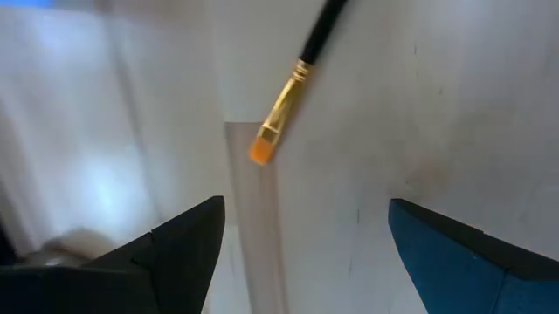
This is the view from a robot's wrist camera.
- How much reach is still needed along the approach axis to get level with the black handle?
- 0.8 cm.
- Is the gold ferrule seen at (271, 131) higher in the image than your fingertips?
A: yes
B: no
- A
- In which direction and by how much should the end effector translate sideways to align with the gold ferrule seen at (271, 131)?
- Left: 1.4 cm.
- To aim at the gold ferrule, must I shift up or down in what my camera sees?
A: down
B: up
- B
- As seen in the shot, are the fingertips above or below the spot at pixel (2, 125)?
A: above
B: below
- B
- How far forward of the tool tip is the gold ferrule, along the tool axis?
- 1.4 cm.
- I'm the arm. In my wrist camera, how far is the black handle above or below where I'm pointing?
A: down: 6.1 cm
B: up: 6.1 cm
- B
